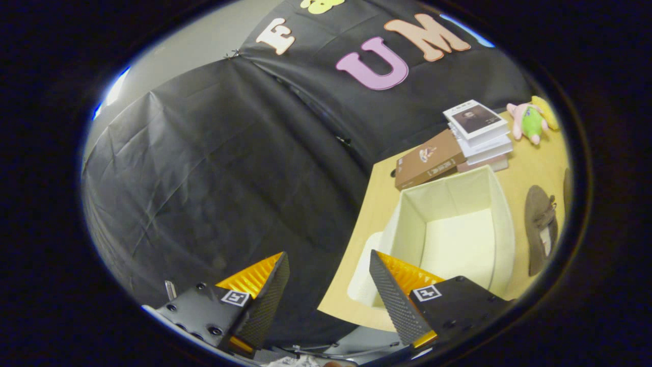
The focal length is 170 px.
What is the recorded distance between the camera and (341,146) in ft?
2.915

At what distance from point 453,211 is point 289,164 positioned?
601 mm

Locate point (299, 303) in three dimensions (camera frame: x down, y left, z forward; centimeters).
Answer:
(49.0, 11.9, 48.2)

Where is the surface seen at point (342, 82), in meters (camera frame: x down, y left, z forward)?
(-0.639, -0.058, 0.692)

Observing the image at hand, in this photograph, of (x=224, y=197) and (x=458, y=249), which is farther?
(x=224, y=197)

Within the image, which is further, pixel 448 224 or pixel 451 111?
pixel 451 111

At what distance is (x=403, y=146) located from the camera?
85.6 cm

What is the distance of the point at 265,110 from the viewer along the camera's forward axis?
0.628 metres

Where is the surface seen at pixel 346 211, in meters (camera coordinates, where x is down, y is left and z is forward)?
(0.121, -0.079, 0.824)

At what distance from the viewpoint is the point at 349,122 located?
0.858 meters

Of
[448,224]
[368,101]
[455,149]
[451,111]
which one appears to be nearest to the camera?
[448,224]

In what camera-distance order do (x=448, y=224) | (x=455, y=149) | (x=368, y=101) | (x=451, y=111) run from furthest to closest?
1. (x=368, y=101)
2. (x=451, y=111)
3. (x=455, y=149)
4. (x=448, y=224)

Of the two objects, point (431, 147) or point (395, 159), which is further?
point (395, 159)

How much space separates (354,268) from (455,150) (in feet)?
1.767

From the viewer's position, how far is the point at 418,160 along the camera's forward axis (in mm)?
549

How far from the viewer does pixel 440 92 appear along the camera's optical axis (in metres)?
0.535

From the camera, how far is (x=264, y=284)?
0.082 meters

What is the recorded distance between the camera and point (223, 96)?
1.592 ft

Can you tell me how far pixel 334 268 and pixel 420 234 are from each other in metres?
0.465

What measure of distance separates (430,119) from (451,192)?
650mm

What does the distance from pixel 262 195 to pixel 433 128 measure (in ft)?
2.932

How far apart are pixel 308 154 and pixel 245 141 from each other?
29.9 cm

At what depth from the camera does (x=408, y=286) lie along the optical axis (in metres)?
0.077
